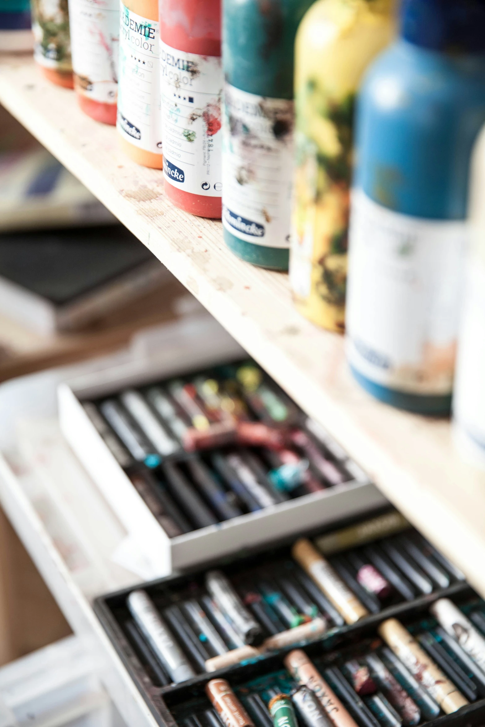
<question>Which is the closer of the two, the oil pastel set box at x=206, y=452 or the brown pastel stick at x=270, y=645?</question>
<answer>The brown pastel stick.</answer>
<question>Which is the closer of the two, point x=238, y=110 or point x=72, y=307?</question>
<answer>Point x=238, y=110.</answer>
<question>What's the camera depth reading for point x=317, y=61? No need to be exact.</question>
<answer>About 45 centimetres.</answer>
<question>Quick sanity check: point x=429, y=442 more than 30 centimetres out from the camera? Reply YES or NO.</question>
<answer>YES.</answer>
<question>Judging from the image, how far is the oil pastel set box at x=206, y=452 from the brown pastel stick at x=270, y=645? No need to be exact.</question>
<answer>About 17 centimetres.</answer>
